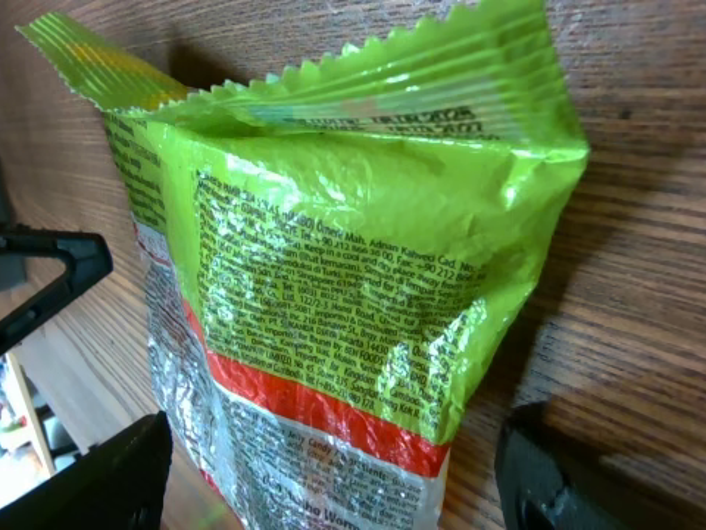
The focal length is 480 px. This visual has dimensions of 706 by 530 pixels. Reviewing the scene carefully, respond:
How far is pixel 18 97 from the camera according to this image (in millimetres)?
263

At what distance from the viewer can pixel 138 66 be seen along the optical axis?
0.122 meters

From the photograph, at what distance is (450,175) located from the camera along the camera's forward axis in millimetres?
70

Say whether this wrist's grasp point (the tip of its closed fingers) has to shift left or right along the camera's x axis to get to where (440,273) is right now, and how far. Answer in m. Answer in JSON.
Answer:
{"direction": "right", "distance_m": 0.017}

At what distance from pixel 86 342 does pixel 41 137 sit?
14.4cm

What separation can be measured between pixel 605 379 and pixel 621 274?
1.9cm

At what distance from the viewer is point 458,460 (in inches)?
4.32

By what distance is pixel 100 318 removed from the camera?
0.917 feet

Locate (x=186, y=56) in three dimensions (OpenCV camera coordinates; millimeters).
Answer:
(-48, -60, 135)

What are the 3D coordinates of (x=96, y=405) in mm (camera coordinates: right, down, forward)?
(-201, 110, 364)

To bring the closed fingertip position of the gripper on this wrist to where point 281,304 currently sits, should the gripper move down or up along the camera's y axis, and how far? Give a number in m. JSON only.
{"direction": "up", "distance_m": 0.027}

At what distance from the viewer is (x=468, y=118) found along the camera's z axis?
6.5 centimetres

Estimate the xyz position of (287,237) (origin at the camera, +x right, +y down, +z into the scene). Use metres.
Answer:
(-0.012, -0.005, 0.085)

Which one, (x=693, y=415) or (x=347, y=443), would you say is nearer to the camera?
(x=693, y=415)

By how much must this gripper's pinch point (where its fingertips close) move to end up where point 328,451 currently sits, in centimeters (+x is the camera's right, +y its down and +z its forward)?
(-0.1, 0.5, 0.6)

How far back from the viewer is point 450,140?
0.231 ft

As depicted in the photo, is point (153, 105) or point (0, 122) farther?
point (0, 122)

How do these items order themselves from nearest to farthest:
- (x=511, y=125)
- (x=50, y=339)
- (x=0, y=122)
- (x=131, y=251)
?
1. (x=511, y=125)
2. (x=131, y=251)
3. (x=0, y=122)
4. (x=50, y=339)

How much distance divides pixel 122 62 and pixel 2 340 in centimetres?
10.3

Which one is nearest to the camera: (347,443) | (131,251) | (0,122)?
(347,443)

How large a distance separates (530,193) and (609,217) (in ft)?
0.051

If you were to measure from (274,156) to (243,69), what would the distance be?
51 mm

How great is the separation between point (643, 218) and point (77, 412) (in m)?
0.497

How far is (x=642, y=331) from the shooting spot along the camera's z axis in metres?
0.074

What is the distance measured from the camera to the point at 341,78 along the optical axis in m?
0.067

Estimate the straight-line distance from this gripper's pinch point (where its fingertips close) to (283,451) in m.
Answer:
0.020

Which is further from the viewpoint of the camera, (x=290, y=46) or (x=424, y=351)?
(x=290, y=46)
